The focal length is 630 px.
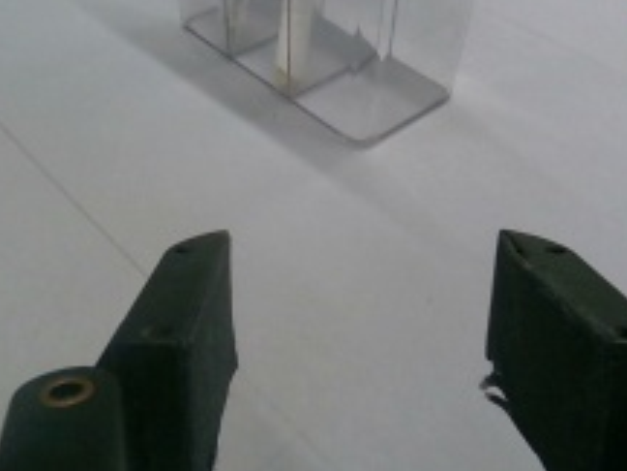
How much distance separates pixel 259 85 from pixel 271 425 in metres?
0.158

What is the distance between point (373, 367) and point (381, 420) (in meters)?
0.016

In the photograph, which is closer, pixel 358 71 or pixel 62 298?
pixel 62 298

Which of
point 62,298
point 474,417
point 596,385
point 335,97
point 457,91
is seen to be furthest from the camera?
point 457,91

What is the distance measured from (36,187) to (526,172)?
18.4 centimetres

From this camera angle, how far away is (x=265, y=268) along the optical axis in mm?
207

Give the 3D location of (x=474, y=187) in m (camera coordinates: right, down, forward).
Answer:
(0.060, -0.018, 0.236)

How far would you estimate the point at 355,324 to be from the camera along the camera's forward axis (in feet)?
0.634

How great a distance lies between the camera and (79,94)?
26.8 cm

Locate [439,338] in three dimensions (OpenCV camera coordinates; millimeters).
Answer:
(38, 31, 191)

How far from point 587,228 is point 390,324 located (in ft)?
0.278

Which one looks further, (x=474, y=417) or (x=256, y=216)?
(x=256, y=216)

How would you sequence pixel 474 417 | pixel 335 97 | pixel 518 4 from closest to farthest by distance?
pixel 474 417 → pixel 335 97 → pixel 518 4

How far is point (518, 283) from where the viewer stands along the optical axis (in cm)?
9.1

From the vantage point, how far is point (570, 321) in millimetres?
78

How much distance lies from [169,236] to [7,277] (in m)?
0.053

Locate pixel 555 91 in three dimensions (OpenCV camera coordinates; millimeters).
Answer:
(107, -63, 279)

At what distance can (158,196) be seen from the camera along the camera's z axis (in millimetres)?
228

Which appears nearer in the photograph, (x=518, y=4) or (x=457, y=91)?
(x=457, y=91)

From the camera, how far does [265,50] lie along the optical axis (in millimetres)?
262

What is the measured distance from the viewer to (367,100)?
234 mm

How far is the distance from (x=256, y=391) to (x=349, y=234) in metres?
0.067

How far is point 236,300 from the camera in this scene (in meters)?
0.198
